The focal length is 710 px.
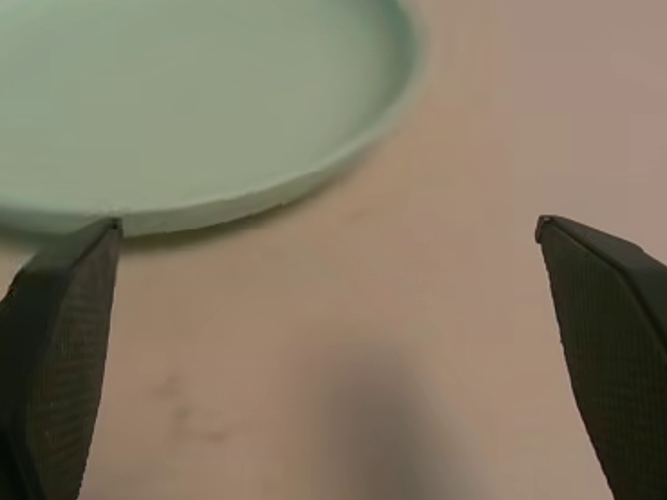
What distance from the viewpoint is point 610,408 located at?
0.105 meters

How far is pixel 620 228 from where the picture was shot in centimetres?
23.3

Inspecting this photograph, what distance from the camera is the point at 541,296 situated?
215mm

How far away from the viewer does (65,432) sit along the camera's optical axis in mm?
93

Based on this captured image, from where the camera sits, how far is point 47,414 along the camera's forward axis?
8.6cm

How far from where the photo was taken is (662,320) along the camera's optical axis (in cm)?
9.5

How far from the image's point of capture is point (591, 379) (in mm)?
111

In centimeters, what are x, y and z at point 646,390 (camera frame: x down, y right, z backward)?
(1.8, 3.9, -9.5)

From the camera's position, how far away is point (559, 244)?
4.81 inches

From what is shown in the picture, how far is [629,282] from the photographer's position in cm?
10.1
